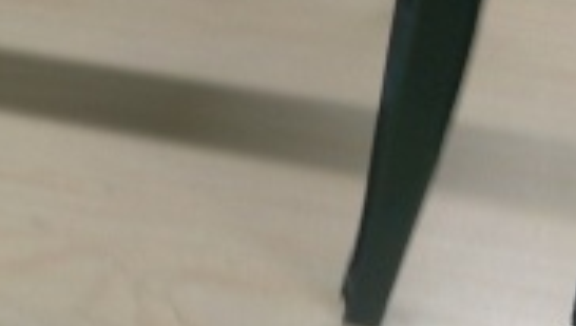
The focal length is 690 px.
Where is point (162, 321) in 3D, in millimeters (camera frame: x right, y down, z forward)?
(-45, 56, 240)

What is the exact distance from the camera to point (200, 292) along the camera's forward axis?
24.9 centimetres

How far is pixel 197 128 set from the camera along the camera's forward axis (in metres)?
0.30

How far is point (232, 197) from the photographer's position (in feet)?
0.91

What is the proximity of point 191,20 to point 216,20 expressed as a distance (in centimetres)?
1.3

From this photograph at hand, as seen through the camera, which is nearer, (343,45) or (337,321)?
(337,321)

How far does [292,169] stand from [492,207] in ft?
0.26

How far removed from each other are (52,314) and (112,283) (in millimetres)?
24

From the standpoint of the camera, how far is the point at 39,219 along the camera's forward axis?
0.26 meters

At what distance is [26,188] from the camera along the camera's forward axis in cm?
27.2

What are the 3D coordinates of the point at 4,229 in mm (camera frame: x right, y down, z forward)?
(-111, 26, 258)

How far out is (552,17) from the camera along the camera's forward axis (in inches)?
14.47

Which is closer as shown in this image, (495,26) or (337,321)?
(337,321)

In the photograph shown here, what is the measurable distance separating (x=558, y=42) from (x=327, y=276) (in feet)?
0.59

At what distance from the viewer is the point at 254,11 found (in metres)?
0.36

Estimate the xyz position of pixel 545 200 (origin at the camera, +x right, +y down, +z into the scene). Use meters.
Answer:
(0.098, 0.015, 0.285)

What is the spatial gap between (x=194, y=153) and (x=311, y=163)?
0.162 feet

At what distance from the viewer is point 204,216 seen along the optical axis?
271 millimetres

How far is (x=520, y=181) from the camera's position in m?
0.29

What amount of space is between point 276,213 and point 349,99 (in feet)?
0.24
